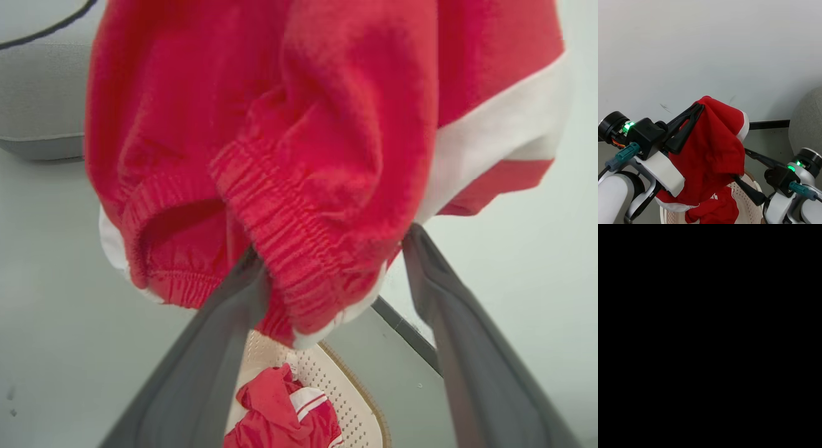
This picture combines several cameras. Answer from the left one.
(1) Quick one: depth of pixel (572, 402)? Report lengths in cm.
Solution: around 44 centimeters
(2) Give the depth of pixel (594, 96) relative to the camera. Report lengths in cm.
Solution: around 36 centimeters
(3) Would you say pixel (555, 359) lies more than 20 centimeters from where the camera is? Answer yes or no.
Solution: yes
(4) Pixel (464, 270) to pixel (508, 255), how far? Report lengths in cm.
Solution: around 8 centimeters
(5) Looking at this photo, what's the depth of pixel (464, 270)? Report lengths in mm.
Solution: around 555 millimeters
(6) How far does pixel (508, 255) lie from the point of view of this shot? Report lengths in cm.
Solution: around 49 centimeters
